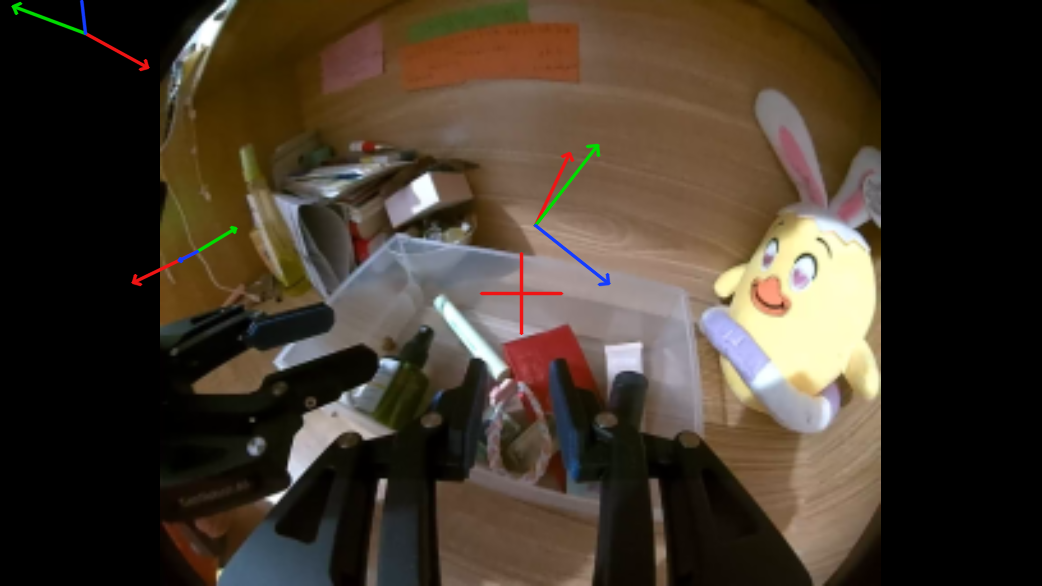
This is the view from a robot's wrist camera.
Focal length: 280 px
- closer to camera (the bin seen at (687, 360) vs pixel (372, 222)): the bin seen at (687, 360)
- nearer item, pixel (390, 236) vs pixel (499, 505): pixel (499, 505)
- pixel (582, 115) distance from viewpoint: 212mm
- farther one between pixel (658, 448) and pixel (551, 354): pixel (551, 354)
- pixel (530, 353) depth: 202mm
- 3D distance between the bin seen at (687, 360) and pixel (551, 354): 97mm
